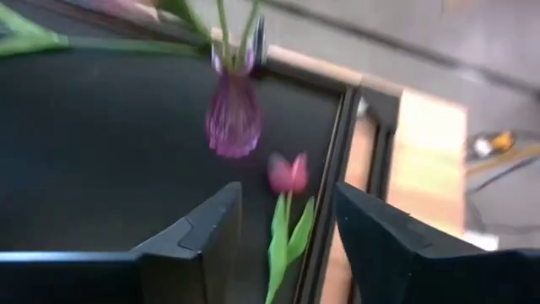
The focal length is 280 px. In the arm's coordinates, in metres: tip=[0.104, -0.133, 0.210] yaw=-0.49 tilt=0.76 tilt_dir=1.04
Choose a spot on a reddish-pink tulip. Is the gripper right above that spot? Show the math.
Reddish-pink tulip: pixel (288, 172)
Going straight down, the gripper lands at: (268, 240)
Offset right in the picture ≈ 0.021 m
Offset up in the picture ≈ 0.073 m
Picture right, in the arm's axes = (cos(yaw), sin(yaw)) = (cos(-0.49), sin(-0.49)) = (0.882, -0.471)
Picture up, in the arm's axes = (-sin(yaw), cos(yaw)) = (0.471, 0.882)
Move = offset right × picture right + offset up × picture up = 0.021 × (0.882, -0.471) + 0.073 × (0.471, 0.882) = (0.053, 0.054) m
New position = tip + move = (0.104, -0.133) + (0.053, 0.054) = (0.157, -0.079) m
Length of the move = √(0.053² + 0.054²) = 0.076 m
Lined up (within 0.02 m)? 0.076 ≥ 0.02, so no
